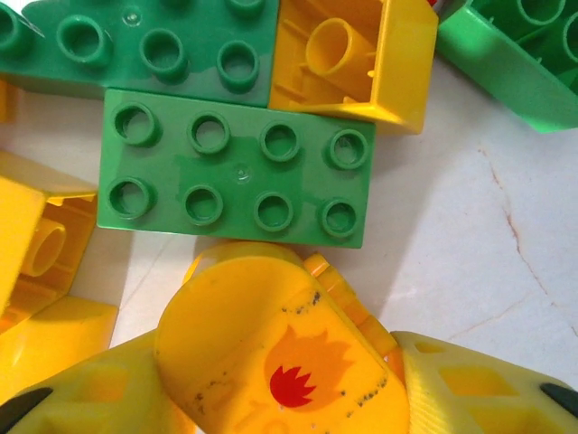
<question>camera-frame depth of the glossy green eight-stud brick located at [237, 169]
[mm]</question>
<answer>~82 millimetres</answer>
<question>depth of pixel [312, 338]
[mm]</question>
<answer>~72 millimetres</answer>
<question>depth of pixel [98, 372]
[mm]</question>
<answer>~70 millimetres</answer>
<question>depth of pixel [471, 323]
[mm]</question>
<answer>~117 millimetres</answer>
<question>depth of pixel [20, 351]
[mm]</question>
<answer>~80 millimetres</answer>
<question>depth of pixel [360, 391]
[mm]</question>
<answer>~73 millimetres</answer>
